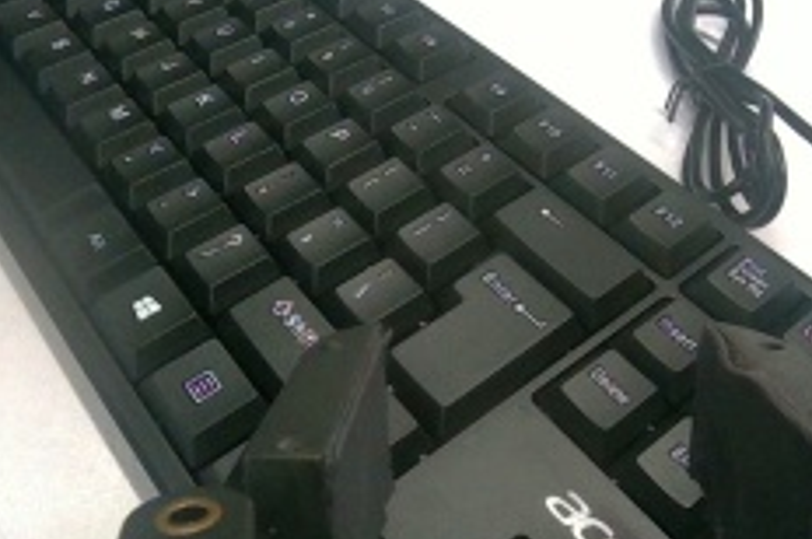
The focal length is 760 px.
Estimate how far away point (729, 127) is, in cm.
20.6
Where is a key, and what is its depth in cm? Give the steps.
Position in the image: (509, 327)
Endpoints: (416, 411), (540, 287)
Apparent span = √((540 - 416)² + (411 - 287)²) = 175 px
Real span ≈ 3.6 cm
Depth = focal length × real span / apparent span = 760 × 3.6 / 175 = 15.6 cm
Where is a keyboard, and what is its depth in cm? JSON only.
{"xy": [271, 169], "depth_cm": 17.5}
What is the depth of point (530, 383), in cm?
14.5
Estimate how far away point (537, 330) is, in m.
0.15
